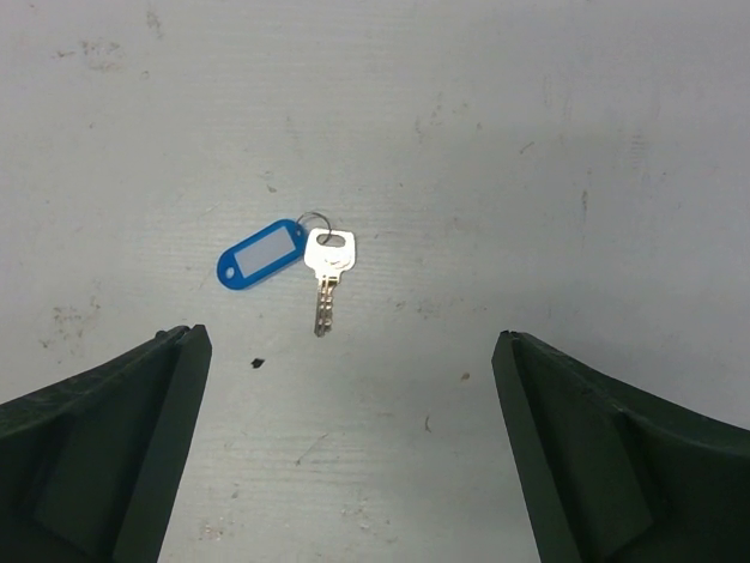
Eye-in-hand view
### In what sideways direction, relative to this photo, does the blue tag have to be moved to line up with the gripper?
right

### In camera-relative terms, what left/right, up/down and forward/back movement carries the blue tag @ 270,250 to the position of the small silver key @ 331,256?
right by 30 millimetres, down by 3 millimetres, back by 2 millimetres

